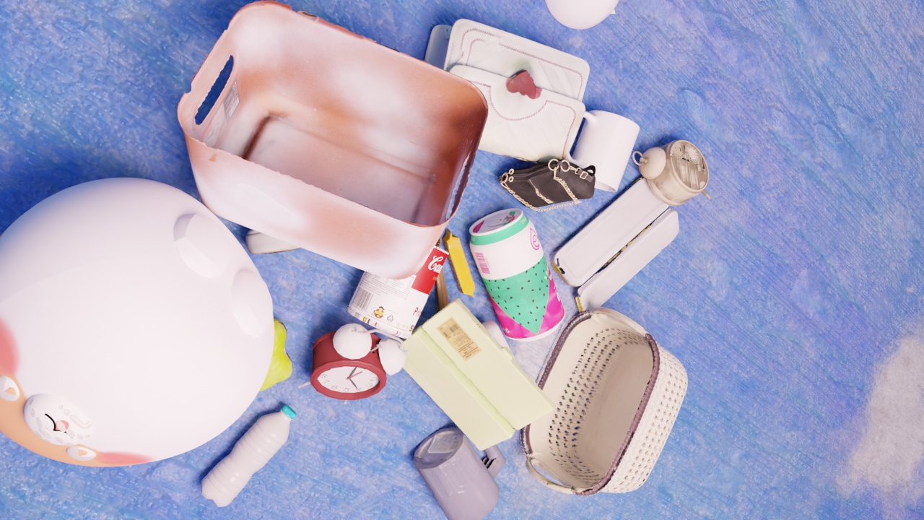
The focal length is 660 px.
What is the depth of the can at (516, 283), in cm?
88.1
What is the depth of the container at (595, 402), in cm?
93.1
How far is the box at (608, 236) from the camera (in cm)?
97.5
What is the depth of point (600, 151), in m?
0.862
